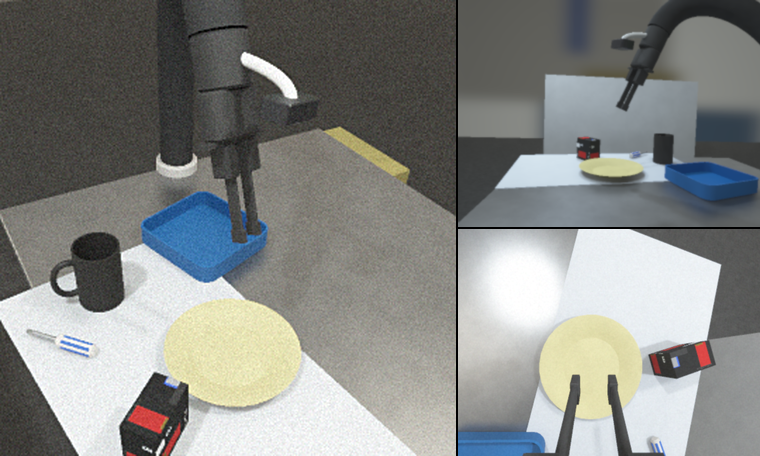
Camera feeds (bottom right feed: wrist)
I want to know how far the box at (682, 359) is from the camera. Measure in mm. Roughly 312 millimetres from the viewpoint.
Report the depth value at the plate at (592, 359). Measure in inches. Somewhere near 13.6 inches.
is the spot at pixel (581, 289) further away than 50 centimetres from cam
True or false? False
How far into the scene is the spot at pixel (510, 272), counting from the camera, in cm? The camera is 32.9 centimetres from the spot at pixel (510, 272).
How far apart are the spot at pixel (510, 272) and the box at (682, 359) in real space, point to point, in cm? They're about 34.3 centimetres apart.
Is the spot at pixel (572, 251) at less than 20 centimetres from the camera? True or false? False
